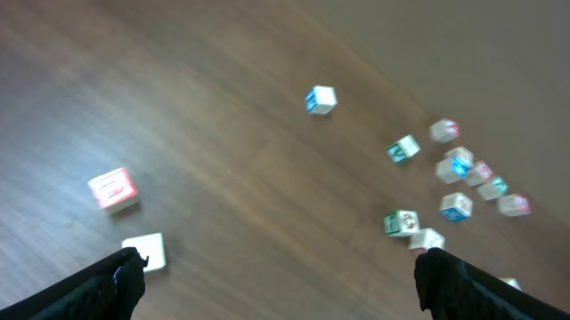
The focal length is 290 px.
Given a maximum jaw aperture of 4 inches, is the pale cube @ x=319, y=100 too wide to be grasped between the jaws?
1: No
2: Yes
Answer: 1
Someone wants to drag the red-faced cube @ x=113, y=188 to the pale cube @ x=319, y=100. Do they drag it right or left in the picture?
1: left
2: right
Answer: 2
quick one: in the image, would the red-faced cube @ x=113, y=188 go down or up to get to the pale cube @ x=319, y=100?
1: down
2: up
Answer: 2
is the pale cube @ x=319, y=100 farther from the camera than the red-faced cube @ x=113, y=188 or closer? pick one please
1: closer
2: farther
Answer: 2
